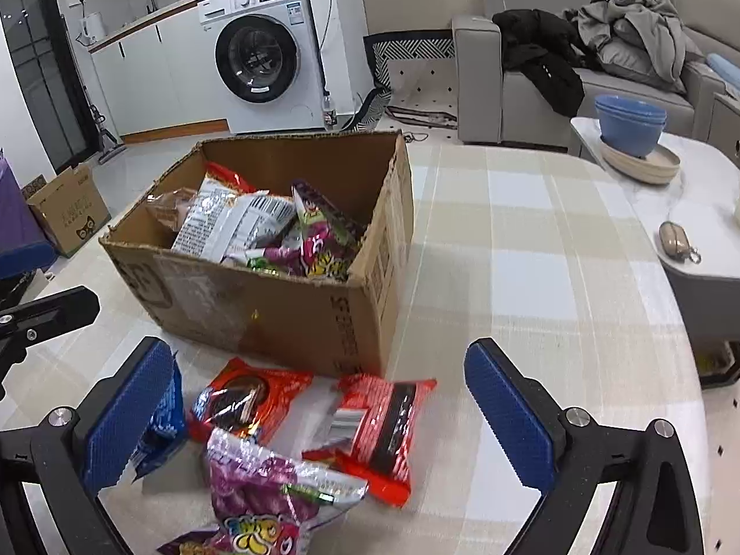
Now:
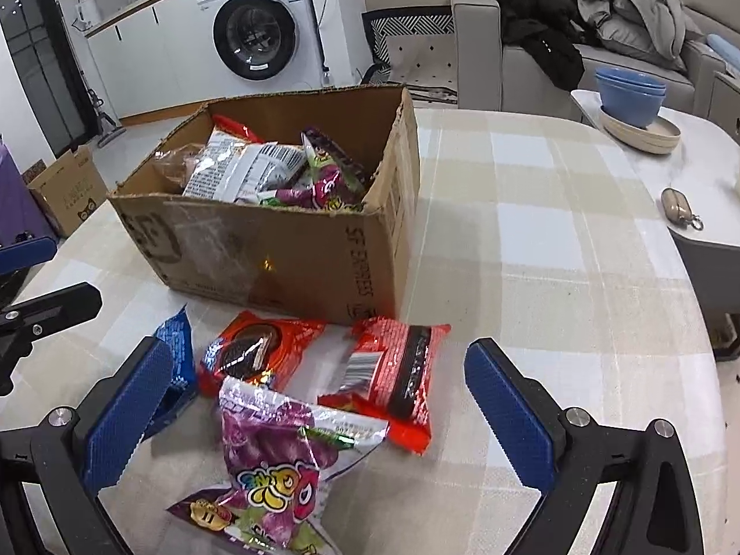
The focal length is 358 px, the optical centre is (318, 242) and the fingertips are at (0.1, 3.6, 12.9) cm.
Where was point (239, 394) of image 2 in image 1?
[226, 446]
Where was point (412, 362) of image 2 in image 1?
[395, 421]
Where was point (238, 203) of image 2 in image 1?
[226, 264]
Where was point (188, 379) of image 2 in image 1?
[178, 427]
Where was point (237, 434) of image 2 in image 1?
[223, 485]
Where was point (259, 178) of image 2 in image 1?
[249, 233]
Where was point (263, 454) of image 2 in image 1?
[248, 504]
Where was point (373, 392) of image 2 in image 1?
[356, 450]
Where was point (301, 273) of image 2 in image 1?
[288, 331]
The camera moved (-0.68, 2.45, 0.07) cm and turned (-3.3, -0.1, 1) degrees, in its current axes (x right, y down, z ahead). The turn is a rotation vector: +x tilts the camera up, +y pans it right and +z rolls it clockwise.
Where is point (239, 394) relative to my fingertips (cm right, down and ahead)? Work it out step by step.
In image 1: (226, 446)
Lens distortion: too large to triangulate
Estimated depth ≈ 18.5 cm
Right of the camera ≈ -4.4 cm
Down from the camera ≈ 8.5 cm
From the fingertips = (right, down, depth) − fingertips = (-4.4, 8.5, 18.5) − (0.1, 3.6, 12.9) = (-4.5, 4.9, 5.6) cm
Is that point where the fingertips would close? no
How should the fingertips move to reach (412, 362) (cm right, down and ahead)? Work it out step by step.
In image 1: (395, 421)
Lens distortion: too large to triangulate
Estimated depth ≈ 19.4 cm
Right of the camera ≈ 5.5 cm
Down from the camera ≈ 7.0 cm
From the fingertips = (right, down, depth) − fingertips = (5.5, 7.0, 19.4) − (0.1, 3.6, 12.9) = (5.4, 3.4, 6.5) cm
Is that point where the fingertips would close? no
